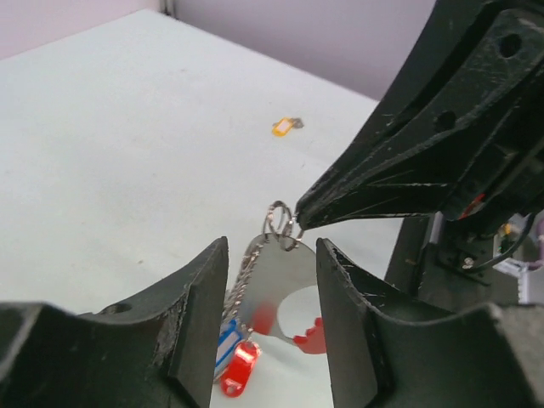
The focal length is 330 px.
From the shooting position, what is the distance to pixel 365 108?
0.644m

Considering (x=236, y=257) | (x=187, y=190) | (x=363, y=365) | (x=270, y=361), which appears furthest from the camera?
(x=187, y=190)

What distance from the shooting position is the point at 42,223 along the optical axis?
0.369 m

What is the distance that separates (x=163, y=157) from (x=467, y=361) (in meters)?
0.473

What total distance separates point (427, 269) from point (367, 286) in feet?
1.183

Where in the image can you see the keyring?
(280, 225)

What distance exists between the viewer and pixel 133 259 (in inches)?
14.17

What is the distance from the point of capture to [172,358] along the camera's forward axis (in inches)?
2.77

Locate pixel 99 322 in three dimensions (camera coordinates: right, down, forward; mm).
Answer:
(-23, 15, 43)

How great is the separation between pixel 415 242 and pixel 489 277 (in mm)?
95

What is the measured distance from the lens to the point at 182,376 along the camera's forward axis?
0.077 meters

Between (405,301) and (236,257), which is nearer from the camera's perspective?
(405,301)

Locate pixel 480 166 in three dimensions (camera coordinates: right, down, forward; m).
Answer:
(0.097, -0.019, 0.155)

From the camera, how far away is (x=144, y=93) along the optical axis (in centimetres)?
55.9

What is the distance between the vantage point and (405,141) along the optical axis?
14.4 centimetres

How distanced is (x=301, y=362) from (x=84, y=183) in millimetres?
335

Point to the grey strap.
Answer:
(270, 280)

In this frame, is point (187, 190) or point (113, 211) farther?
point (187, 190)

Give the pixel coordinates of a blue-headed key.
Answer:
[225,345]

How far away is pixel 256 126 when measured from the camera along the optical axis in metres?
0.550
